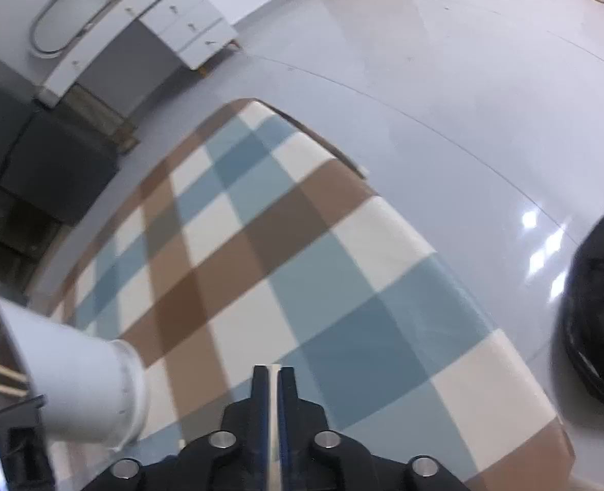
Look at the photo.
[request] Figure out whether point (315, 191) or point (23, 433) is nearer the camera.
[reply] Point (23, 433).
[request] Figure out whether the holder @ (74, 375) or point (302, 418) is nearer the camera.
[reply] Point (302, 418).
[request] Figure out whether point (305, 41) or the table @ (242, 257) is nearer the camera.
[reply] The table @ (242, 257).
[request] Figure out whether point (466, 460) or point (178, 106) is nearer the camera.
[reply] Point (466, 460).
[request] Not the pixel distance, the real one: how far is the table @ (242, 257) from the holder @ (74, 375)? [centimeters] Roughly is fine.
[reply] ~17 centimeters.
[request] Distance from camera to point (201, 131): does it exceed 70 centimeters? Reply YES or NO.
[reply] NO.
